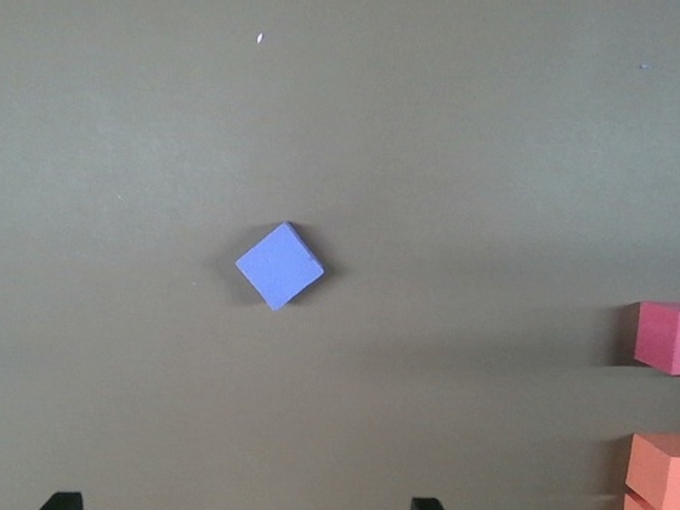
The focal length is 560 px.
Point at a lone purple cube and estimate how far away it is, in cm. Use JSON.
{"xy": [281, 265], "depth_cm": 51.0}
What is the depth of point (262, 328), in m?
0.585
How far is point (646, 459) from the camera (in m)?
0.564
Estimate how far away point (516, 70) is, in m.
0.523
